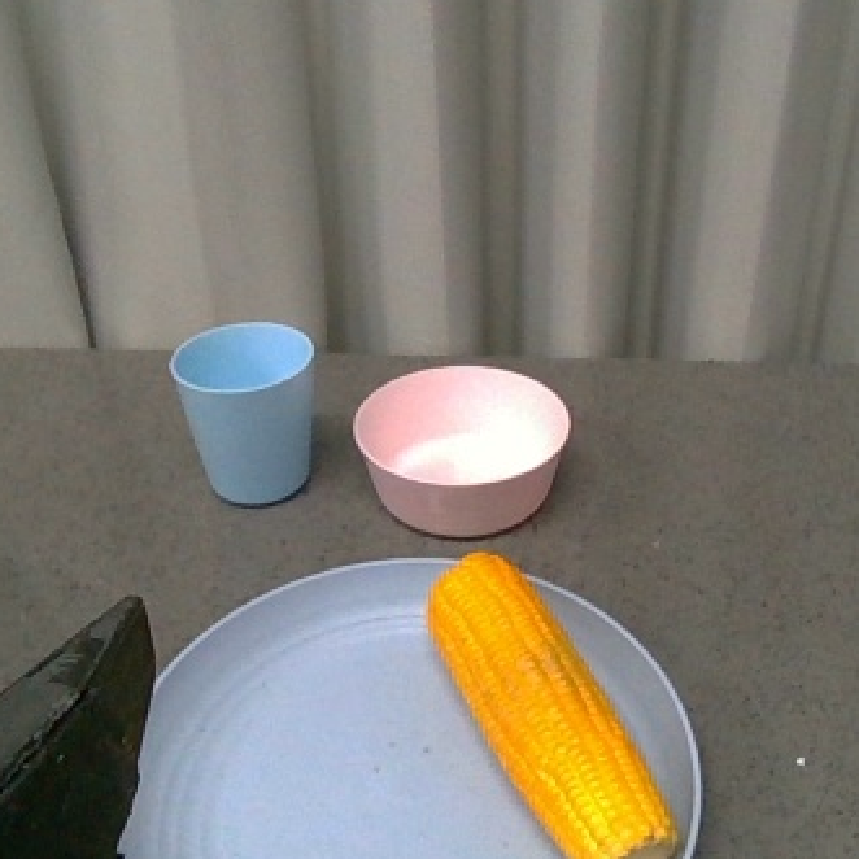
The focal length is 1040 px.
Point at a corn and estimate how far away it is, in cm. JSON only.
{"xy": [541, 709], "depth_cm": 39.1}
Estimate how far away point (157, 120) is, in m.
0.655
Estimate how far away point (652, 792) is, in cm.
36.7
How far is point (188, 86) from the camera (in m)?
0.632
